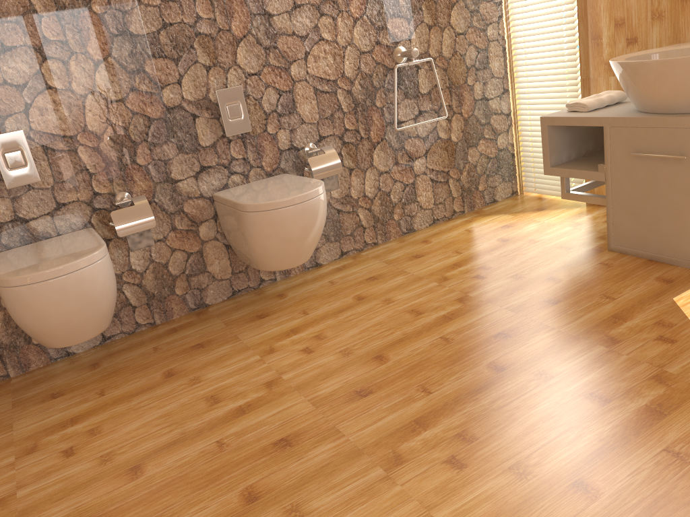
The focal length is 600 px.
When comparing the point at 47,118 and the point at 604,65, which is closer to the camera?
the point at 47,118

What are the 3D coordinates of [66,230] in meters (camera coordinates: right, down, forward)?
(-1.11, -0.11, 2.38)

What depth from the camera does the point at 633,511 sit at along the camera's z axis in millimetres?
1246

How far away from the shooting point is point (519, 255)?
2691 mm

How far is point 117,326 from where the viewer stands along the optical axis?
2560 millimetres

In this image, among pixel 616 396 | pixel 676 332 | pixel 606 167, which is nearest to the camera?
pixel 616 396

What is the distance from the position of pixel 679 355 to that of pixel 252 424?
4.18ft

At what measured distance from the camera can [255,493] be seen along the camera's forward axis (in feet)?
4.94

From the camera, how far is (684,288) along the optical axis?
2.12m

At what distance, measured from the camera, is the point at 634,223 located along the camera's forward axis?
2.41 meters

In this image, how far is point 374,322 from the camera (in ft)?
7.58

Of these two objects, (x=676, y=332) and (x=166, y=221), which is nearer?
(x=676, y=332)

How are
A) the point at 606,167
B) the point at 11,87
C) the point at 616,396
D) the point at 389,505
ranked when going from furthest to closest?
the point at 606,167, the point at 11,87, the point at 616,396, the point at 389,505

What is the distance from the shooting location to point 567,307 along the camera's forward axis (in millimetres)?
2145

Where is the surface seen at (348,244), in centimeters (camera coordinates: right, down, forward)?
(2, -7, 305)

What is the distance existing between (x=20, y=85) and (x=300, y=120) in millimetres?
1145

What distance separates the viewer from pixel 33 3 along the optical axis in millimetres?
2173

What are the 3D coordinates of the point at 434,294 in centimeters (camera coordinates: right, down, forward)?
(37, 15, 245)

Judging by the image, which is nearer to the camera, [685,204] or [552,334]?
[552,334]

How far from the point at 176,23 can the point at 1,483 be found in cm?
178

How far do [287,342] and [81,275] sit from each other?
763mm

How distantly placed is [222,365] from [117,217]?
0.72 meters

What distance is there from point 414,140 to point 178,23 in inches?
50.9
